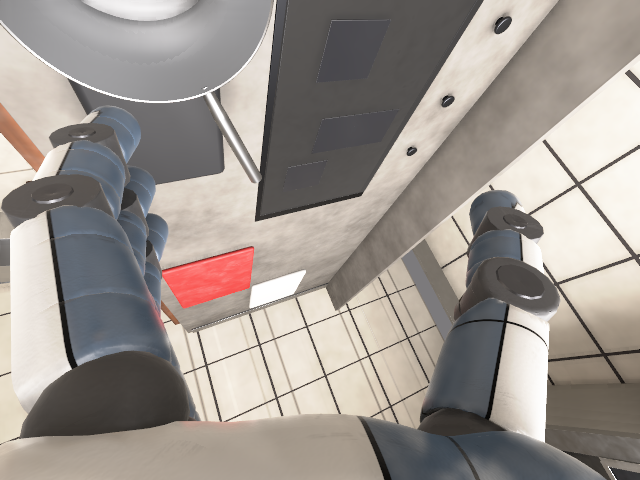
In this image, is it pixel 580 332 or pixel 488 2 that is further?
pixel 580 332

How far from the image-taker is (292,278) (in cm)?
181.6

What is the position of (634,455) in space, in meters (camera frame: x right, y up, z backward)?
(1.239, -0.849, -1.248)

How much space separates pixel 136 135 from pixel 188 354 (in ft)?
9.160

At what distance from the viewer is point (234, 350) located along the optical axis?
2.630 metres

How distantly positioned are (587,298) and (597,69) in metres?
1.643

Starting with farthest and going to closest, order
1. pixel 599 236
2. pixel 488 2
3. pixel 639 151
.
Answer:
pixel 599 236, pixel 639 151, pixel 488 2

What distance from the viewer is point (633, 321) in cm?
163.6

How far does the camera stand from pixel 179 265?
113.6 centimetres

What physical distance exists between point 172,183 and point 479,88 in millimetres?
844

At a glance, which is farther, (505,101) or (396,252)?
(396,252)

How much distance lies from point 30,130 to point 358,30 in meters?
0.560

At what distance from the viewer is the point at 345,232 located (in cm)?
152.9

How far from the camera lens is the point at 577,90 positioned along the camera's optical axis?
2.290 ft

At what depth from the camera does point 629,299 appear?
5.340 feet

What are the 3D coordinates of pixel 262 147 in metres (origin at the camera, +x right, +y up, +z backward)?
(-0.135, 0.217, -0.742)

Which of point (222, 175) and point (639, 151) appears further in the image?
point (639, 151)

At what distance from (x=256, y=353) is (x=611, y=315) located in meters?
2.379

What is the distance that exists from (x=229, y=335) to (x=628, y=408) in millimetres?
2510

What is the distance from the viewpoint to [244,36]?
1.246ft

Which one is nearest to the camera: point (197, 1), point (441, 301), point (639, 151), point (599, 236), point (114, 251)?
point (114, 251)

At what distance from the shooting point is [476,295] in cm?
9.1

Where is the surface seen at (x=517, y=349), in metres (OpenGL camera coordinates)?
(0.044, -0.025, -0.071)
